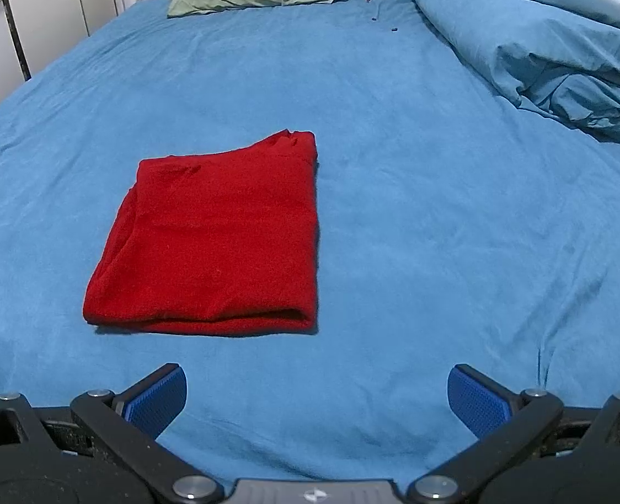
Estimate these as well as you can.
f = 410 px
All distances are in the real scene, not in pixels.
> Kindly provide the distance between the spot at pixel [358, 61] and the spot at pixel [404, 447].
83.1 centimeters
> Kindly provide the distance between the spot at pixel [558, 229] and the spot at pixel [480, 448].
46.9 centimeters
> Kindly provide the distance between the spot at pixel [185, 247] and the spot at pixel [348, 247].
16.1 centimeters
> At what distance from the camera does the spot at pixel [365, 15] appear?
122.2 centimeters
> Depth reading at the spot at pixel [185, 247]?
38.2 centimeters
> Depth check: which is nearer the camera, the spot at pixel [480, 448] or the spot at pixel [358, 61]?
the spot at pixel [480, 448]
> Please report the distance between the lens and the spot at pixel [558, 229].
44.0 centimeters
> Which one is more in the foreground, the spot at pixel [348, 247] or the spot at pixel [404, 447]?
the spot at pixel [404, 447]
